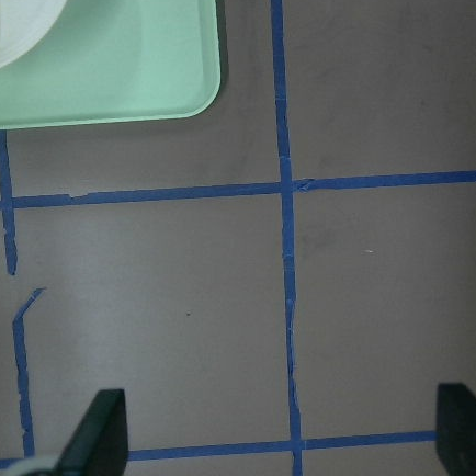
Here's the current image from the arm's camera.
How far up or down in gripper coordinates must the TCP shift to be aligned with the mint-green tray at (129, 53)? 16.6 cm up.
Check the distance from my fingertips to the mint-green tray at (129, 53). Roughly 35.1 cm.
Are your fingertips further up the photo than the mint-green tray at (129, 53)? No.
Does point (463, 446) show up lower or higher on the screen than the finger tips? Lower.
